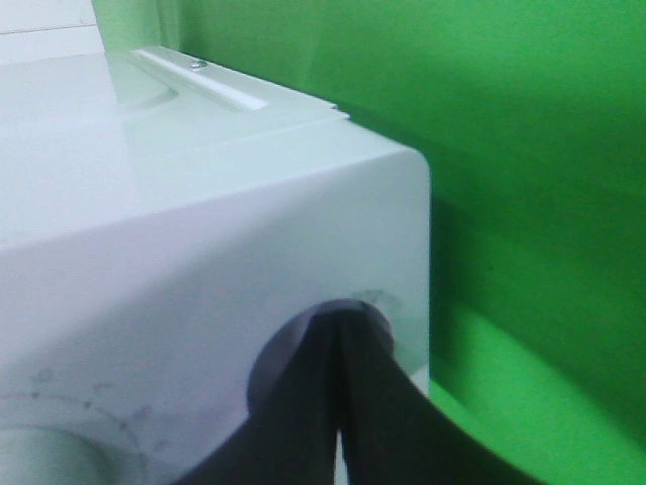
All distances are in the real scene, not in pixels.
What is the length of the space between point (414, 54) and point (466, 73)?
0.062ft

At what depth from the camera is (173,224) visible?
85mm

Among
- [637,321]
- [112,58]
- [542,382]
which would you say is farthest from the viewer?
[112,58]

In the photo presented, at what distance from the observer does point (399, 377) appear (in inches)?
3.33

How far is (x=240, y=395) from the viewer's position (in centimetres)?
10.1

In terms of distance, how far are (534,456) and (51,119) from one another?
0.157 metres

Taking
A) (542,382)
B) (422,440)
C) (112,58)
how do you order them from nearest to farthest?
(422,440), (542,382), (112,58)

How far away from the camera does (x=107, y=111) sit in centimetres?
15.4

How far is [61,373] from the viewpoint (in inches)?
3.28

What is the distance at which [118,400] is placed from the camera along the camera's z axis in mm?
89

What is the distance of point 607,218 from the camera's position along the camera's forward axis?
3.56 inches

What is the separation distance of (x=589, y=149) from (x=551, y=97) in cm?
1.2

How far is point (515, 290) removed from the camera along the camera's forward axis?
11.4 cm

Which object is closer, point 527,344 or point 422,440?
point 422,440

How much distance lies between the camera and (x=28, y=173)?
103 mm

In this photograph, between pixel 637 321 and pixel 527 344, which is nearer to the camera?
pixel 637 321

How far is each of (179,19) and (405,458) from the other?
30.4 cm

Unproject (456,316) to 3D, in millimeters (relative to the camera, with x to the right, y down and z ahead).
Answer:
(36, 25, 136)

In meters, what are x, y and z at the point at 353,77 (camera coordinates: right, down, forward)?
(0.009, -0.044, 0.150)

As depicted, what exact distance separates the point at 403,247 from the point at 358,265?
1.1cm

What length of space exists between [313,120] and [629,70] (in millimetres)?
73

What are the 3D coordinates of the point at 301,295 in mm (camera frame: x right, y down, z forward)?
(-4, 14, 100)
